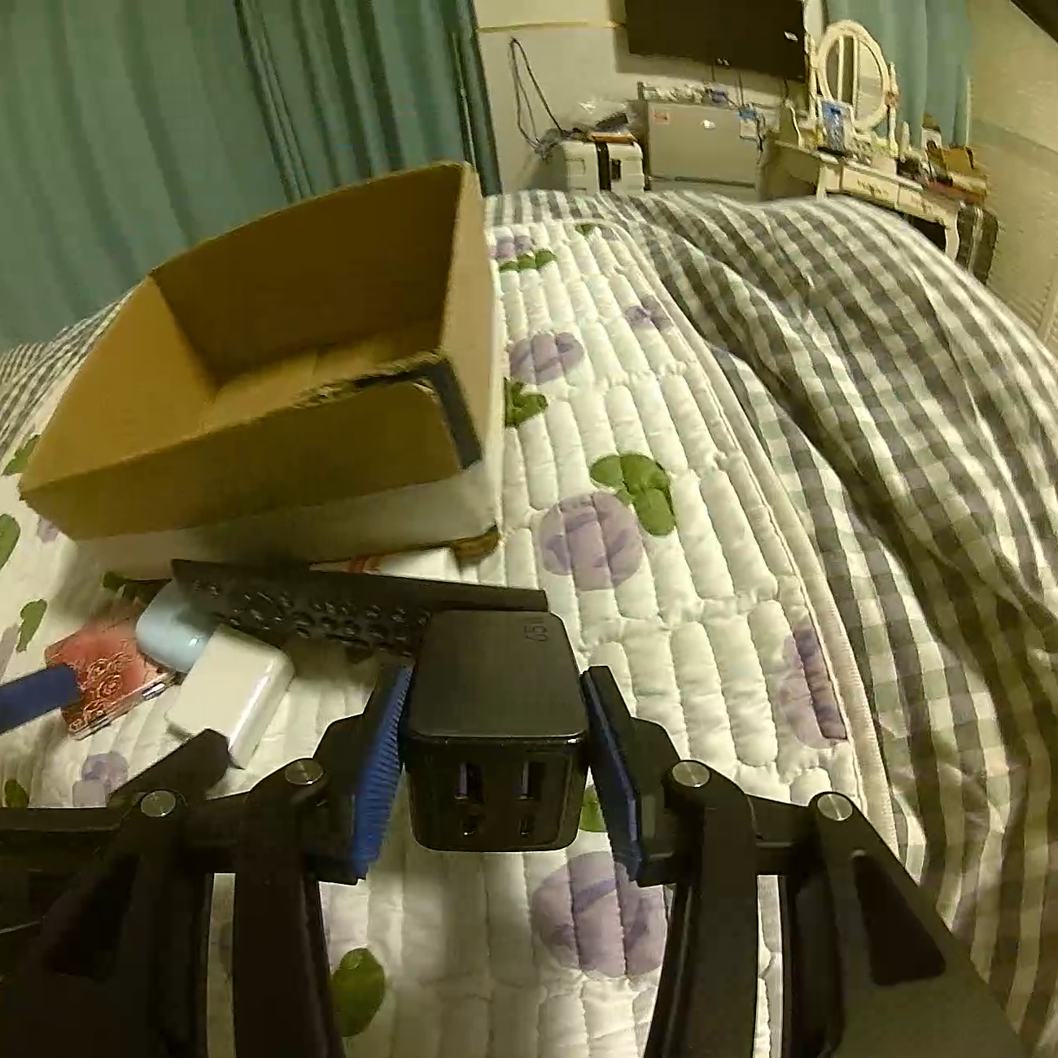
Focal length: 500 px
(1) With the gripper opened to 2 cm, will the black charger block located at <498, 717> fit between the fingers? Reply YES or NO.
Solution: NO
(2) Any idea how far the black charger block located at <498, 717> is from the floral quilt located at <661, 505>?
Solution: Somewhere around 13.5 cm.
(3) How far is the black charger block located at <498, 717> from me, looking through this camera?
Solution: It's about 9.7 cm away.
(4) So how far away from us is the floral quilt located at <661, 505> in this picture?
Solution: The floral quilt located at <661, 505> sits about 20.2 cm away.
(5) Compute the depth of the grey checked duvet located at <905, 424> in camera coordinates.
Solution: It's 15.6 cm away.
